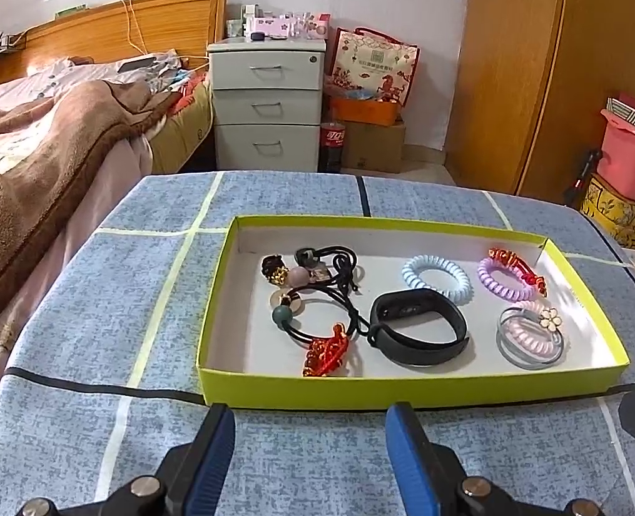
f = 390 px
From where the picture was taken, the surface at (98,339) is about 222 mm away.
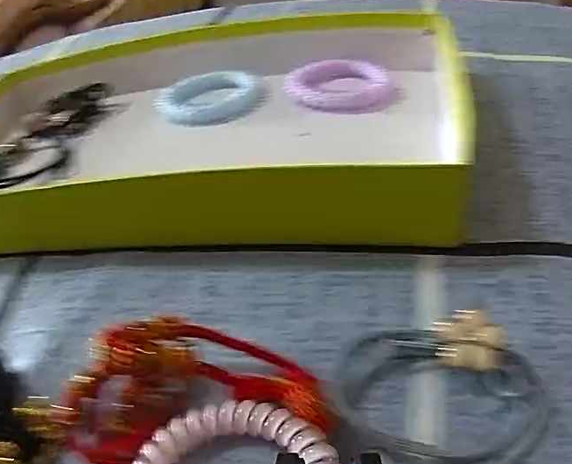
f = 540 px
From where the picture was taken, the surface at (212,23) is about 392 mm away.
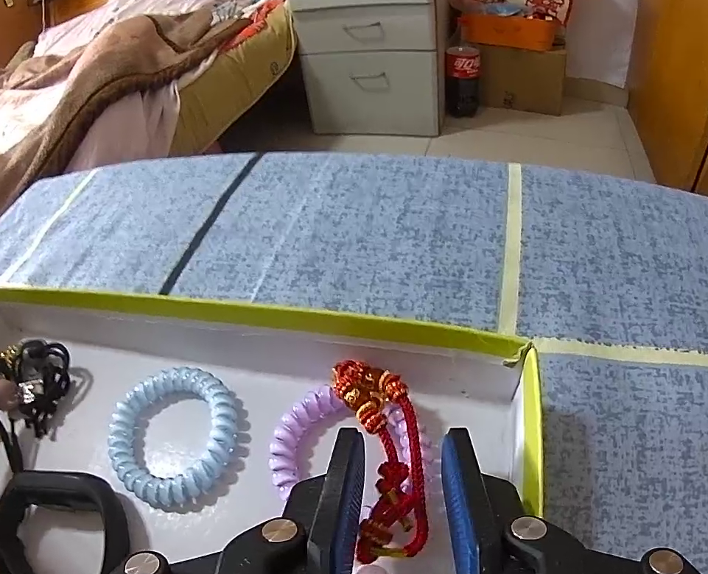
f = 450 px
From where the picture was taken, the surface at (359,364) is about 144 mm away.
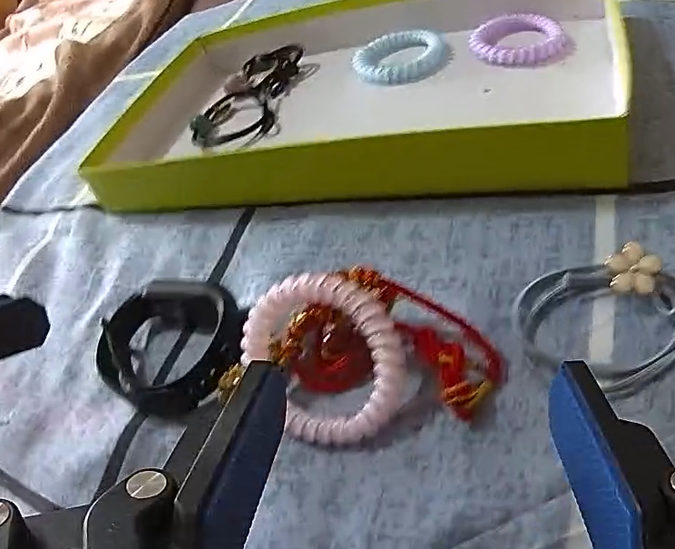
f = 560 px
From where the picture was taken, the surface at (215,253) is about 247 mm away.
